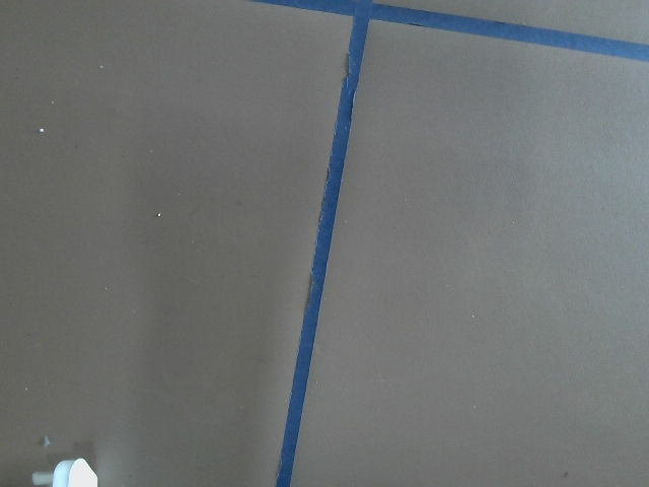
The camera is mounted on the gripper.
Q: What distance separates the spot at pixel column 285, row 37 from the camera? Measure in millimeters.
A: 310
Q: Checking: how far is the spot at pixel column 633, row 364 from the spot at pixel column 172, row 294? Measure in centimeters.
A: 31.9
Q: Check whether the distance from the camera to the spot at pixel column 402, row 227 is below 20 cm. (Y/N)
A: N.
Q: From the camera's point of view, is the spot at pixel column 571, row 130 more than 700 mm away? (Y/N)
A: N.
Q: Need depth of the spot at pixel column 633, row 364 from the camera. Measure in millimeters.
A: 317
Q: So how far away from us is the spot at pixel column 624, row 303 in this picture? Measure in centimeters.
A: 31.3
